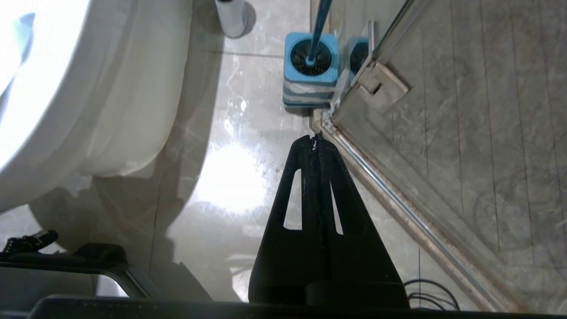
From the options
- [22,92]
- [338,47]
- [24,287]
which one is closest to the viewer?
[22,92]

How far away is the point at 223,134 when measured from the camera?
67.1 centimetres

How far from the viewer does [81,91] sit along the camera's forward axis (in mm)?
296

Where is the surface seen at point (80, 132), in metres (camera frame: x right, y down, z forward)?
(-0.247, -0.033, 0.335)

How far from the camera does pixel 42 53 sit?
26.7 centimetres

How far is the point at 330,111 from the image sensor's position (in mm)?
630

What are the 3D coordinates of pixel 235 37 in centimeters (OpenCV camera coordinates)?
(-12.8, -30.6, 70.8)

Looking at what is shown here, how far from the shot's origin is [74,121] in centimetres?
30.6

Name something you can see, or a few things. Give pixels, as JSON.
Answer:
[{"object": "slim slate-blue toilet brush", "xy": [320, 27]}]

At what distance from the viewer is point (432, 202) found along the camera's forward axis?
2.019ft

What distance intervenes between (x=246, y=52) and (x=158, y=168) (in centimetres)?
34.8

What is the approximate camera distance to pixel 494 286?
58.9 centimetres

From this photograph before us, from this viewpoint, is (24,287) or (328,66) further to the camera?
(328,66)

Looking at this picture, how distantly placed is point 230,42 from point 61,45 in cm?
47.8

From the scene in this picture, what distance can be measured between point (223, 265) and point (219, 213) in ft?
0.37

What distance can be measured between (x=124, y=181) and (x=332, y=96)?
1.653 ft

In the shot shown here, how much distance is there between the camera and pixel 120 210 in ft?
2.10
